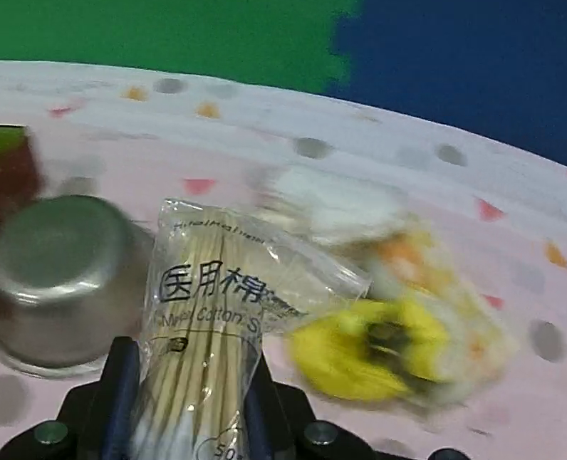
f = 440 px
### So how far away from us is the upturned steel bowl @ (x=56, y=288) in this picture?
Its depth is about 197 mm.

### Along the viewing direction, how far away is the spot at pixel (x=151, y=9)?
424 mm or so.

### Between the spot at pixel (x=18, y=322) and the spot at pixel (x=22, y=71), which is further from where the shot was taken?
The spot at pixel (x=22, y=71) lies farther out.

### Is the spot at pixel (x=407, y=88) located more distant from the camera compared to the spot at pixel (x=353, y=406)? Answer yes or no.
yes

